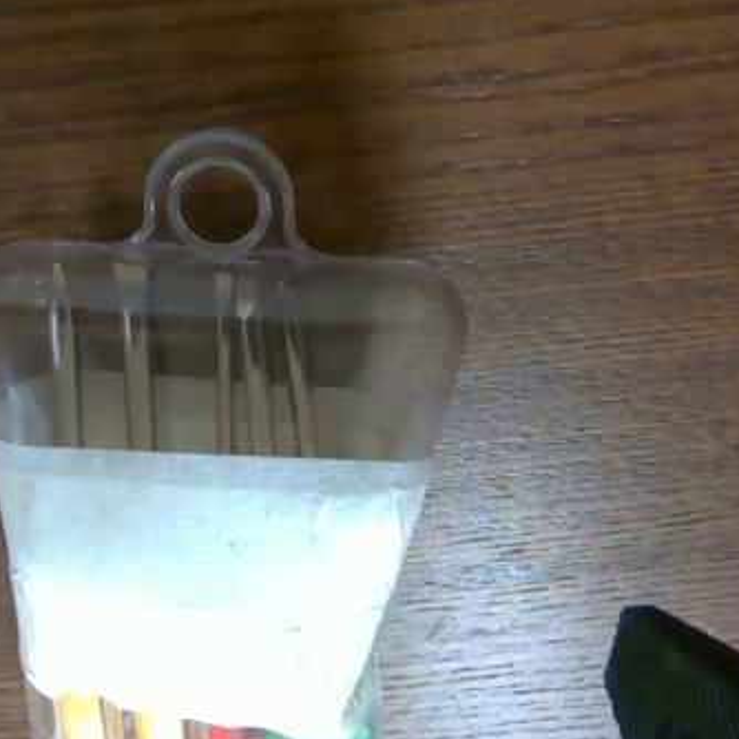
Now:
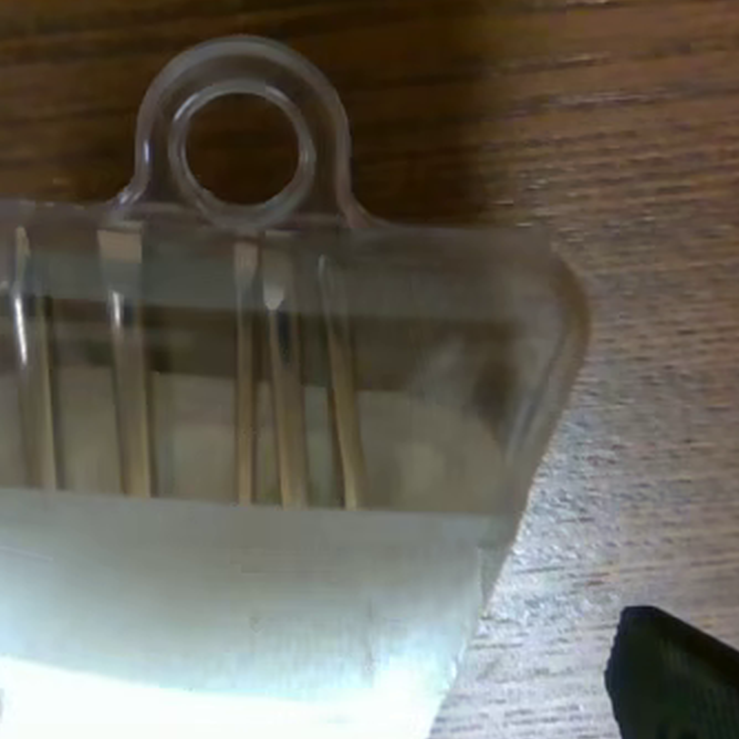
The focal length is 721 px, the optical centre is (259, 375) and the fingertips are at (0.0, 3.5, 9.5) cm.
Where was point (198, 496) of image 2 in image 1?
[190, 450]
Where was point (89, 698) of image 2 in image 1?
[106, 619]
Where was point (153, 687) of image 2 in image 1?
[156, 600]
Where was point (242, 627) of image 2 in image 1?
[223, 550]
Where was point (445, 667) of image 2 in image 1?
[378, 583]
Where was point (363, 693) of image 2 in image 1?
[314, 602]
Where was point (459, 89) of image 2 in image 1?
[383, 158]
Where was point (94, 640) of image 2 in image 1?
[112, 564]
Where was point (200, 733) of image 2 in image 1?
[192, 647]
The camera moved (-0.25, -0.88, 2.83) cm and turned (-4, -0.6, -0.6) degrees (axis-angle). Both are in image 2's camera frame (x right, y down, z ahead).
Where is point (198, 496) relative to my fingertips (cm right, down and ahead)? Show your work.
Same point in image 1: (190, 450)
Lens distortion: small
With the camera's turn undone = (190, 450) rotated by (4, 0.6, 0.6) degrees = (197, 399)
Shift in y = 399 − 496 = -97 px
Pixels from centre = 399 − 375 = 24 px
Depth = (focal length × move down − pixels from centre × move ahead) ÷ shift = (721 × (-0.88) − 24 × 2.83) ÷ (-97) = (-634.48 − 67.92) ÷ (-97) = -702.4 ÷ (-97) = 7.2 cm
Right of the camera = (x − centre x) × depth ÷ focal length = (198 − 259) × 7.2 ÷ 721 = -0.6 cm
Down from the camera = (y − centre y) × depth ÷ focal length = (496 − 375) × 7.2 ÷ 721 = 1.2 cm
From the fingertips = (right, down, depth) − fingertips = (-0.6, 1.2, 7.2) − (0.0, 3.5, 9.5) = (-0.6, -2.3, -2.3) cm
Between the fingers? no
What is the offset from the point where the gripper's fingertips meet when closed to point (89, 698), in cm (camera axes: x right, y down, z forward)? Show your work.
Same point in image 1: (106, 619)
Lens distortion: small
With the camera's turn undone = (106, 619) rotated by (4, 0.6, 0.6) degrees = (115, 562)
Shift in y = 562 − 698 = -136 px
Pixels from centre = 562 − 375 = 187 px
Depth = (focal length × move down − pixels from centre × move ahead) ÷ shift = (721 × (-0.88) − 187 × 2.83) ÷ (-136) = (-634.48 − 529.21) ÷ (-136) = -1163.69 ÷ (-136) = 8.6 cm
Right of the camera = (x − centre x) × depth ÷ focal length = (89 − 259) × 8.6 ÷ 721 = -2.0 cm
Down from the camera = (y − centre y) × depth ÷ focal length = (698 − 375) × 8.6 ÷ 721 = 3.9 cm
From the fingertips = (right, down, depth) − fingertips = (-2.0, 3.9, 8.6) − (0.0, 3.5, 9.5) = (-2.0, 0.4, -0.9) cm
Between the fingers? yes
